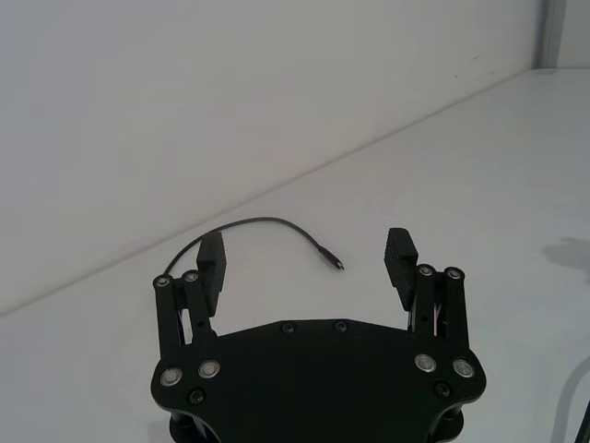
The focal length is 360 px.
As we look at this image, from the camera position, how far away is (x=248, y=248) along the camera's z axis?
426mm

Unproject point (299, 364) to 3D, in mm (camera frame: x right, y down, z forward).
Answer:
(1, 39, 101)

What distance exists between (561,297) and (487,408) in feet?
0.43

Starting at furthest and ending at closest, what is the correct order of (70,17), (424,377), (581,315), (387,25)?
(387,25)
(70,17)
(581,315)
(424,377)

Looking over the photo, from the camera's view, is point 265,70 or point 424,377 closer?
point 424,377

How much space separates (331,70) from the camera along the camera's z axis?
1.780ft

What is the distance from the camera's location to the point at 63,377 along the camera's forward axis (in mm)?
314

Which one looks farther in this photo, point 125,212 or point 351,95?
point 351,95

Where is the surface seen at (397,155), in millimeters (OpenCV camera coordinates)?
(168, -109, 588)

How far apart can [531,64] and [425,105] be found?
0.43 metres

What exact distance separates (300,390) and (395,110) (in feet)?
2.15

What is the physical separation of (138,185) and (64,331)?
182mm

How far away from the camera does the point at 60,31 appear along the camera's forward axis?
1.114ft

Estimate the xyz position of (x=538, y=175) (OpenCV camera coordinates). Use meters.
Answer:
(0.319, -0.061, 0.468)

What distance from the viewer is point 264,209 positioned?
0.49m

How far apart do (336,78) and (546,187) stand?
1.059ft

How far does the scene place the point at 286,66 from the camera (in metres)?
0.49

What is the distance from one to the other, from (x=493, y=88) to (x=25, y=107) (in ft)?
3.01

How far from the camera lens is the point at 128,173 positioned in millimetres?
434

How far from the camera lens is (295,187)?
0.53 metres

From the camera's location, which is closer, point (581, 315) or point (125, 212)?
point (581, 315)

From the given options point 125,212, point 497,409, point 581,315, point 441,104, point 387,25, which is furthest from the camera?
point 441,104

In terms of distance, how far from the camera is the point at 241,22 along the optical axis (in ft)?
1.42
